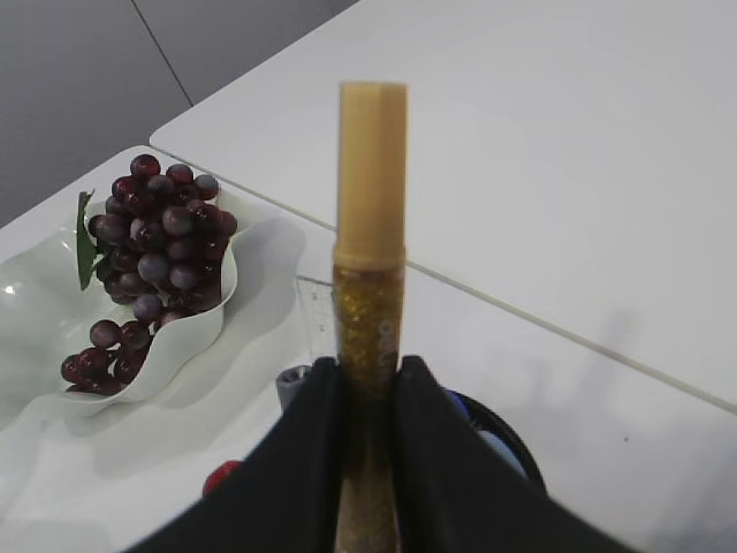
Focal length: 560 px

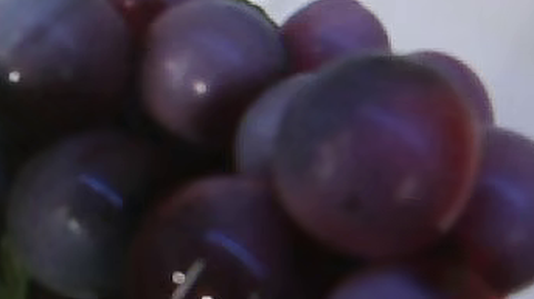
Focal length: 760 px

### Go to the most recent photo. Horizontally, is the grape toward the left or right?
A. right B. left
A

